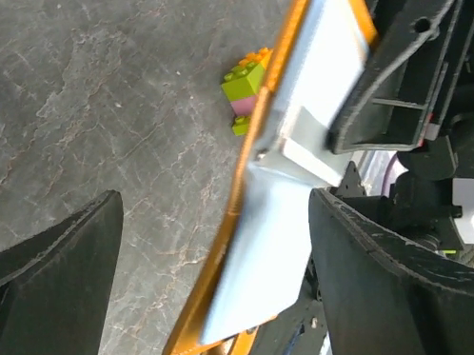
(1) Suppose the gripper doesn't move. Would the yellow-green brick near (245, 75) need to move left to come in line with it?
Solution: Yes
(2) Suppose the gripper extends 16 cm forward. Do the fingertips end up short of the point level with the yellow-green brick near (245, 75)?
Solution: Yes
